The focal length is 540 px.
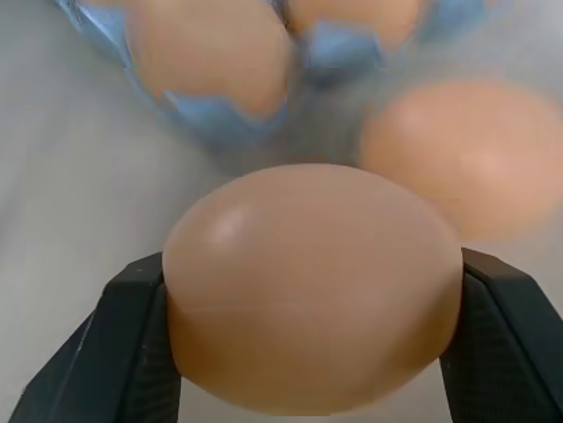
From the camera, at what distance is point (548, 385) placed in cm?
6.0

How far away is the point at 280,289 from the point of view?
0.074m

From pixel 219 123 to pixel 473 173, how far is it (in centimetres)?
6.5

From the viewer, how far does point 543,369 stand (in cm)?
6.2

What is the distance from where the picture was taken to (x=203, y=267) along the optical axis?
78mm

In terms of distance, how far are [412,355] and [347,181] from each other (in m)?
0.029

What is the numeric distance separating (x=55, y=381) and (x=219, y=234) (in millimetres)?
30

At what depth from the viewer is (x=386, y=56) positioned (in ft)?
0.517

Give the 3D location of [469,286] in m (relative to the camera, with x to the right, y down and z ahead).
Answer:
(0.028, 0.011, 0.079)

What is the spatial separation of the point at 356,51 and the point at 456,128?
0.050 m

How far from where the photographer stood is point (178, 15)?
0.432 ft

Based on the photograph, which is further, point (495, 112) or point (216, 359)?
point (495, 112)

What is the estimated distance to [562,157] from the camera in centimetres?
11.8

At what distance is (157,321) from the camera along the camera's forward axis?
73 millimetres

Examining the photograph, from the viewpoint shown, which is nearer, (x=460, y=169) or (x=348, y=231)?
(x=348, y=231)

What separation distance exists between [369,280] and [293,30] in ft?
0.337

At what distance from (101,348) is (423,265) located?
0.046 m

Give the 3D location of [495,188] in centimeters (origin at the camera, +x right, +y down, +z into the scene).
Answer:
(4.4, -0.5, 11.1)

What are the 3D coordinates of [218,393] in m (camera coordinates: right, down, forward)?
(-0.010, 0.027, 0.080)

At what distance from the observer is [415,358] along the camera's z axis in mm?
79
